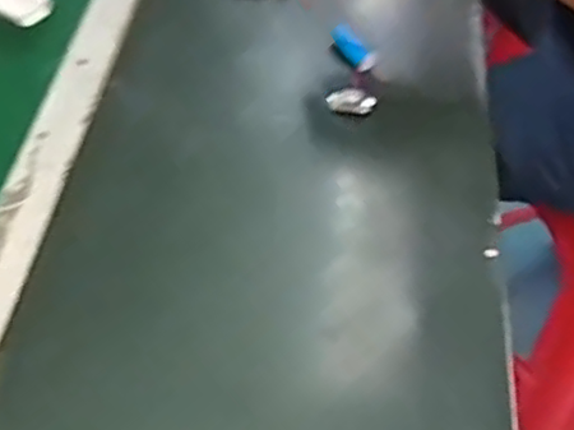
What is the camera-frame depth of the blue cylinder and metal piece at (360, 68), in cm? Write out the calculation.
Edge pixels: (350, 27), (341, 115)
Actual size parallel to the image plane ≈ 7.2 cm
Size in pixels = √((350 - 341)² + (115 - 27)²) = 88 px
Focal length ≈ 750 px
Distance from the camera = focal length × actual size / size in pixels = 750 × 7.2 / 88 = 61.4 cm
